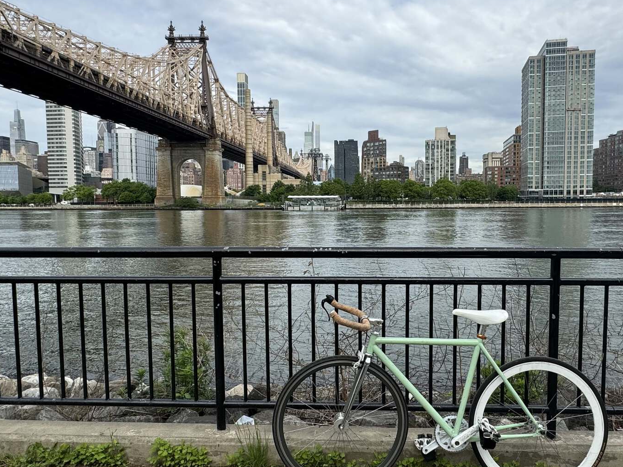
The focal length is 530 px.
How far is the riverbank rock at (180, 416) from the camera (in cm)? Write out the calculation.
Opposite edges: (167, 417), (199, 417)
True size ≈ 30.6 cm
Apparent size = 199 - 167 = 32 px
Depth = focal length · true size / apparent size = 530 · 30.6 / 32 = 506.8 cm
